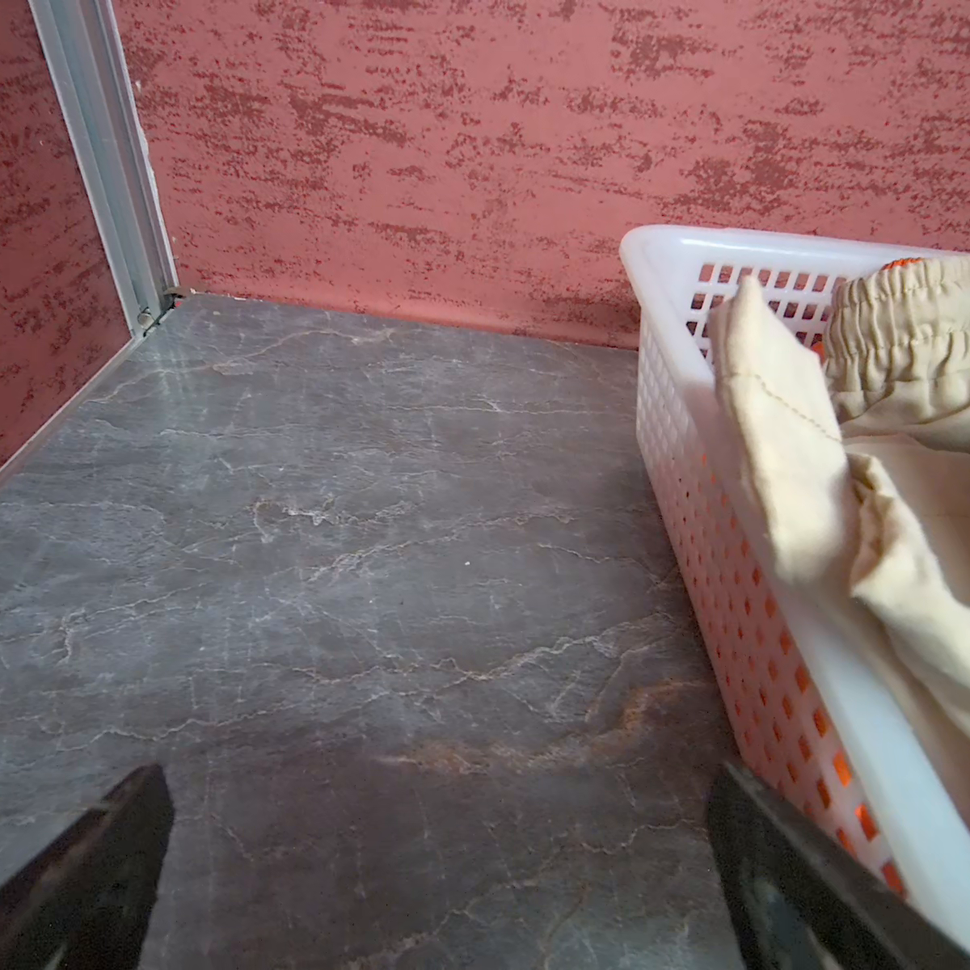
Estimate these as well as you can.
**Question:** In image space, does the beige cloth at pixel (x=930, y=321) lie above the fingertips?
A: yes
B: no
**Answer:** A: yes

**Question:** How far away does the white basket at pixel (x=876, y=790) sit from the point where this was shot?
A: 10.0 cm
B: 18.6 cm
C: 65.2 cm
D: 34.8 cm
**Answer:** A: 10.0 cm

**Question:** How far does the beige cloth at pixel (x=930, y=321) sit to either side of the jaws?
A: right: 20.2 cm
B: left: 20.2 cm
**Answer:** A: right: 20.2 cm

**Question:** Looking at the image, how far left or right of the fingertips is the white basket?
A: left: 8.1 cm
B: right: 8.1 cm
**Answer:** B: right: 8.1 cm

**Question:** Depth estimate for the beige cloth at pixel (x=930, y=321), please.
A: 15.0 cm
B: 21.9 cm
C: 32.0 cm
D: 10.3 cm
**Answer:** B: 21.9 cm

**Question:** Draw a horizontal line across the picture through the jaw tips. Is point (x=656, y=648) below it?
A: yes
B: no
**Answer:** B: no

